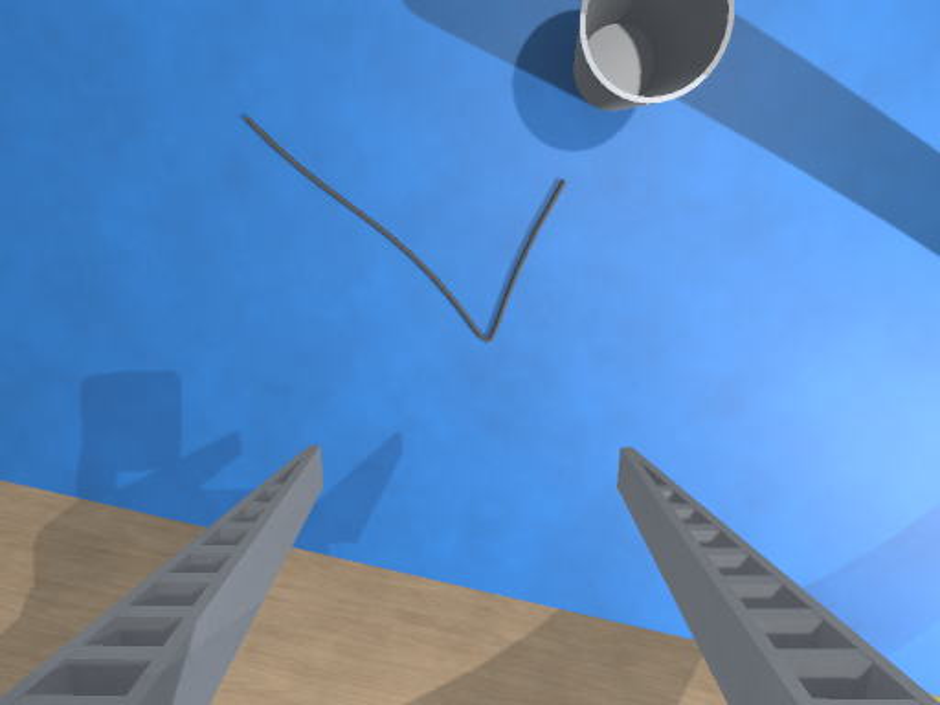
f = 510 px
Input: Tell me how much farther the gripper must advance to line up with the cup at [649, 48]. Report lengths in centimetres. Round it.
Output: 24 centimetres
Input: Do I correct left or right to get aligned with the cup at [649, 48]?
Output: Right
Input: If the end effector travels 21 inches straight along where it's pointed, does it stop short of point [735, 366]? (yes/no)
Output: No
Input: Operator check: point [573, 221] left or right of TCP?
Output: Right
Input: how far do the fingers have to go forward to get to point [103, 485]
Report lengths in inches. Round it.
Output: 10 inches
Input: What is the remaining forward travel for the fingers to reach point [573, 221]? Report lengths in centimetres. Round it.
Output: 24 centimetres
